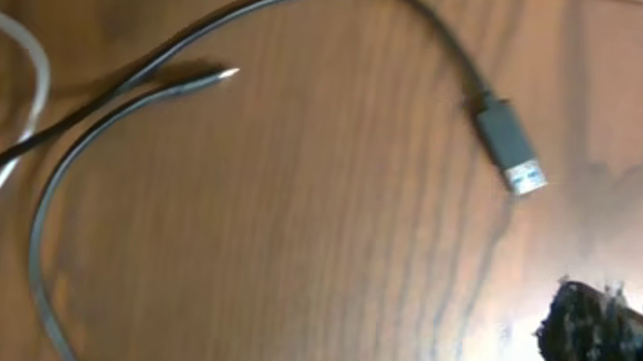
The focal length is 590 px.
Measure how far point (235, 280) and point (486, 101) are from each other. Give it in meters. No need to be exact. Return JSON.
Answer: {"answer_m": 0.13}
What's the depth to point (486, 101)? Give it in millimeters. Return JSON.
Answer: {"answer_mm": 262}
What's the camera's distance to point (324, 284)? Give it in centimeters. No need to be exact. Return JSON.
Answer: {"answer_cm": 26}
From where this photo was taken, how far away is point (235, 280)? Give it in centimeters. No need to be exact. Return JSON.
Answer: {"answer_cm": 26}
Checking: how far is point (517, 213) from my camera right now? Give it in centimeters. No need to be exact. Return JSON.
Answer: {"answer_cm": 27}
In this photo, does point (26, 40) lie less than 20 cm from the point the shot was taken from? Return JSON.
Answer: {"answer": false}
